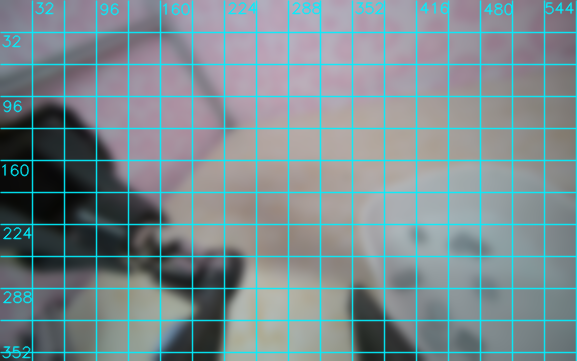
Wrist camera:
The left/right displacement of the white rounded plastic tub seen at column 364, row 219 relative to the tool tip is 90 millimetres to the right.
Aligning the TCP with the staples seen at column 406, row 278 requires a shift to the right.
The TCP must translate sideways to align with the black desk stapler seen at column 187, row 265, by 53 millimetres to the left.
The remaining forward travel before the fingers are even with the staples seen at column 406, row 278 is 93 millimetres.
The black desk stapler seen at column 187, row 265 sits 110 millimetres from the camera.
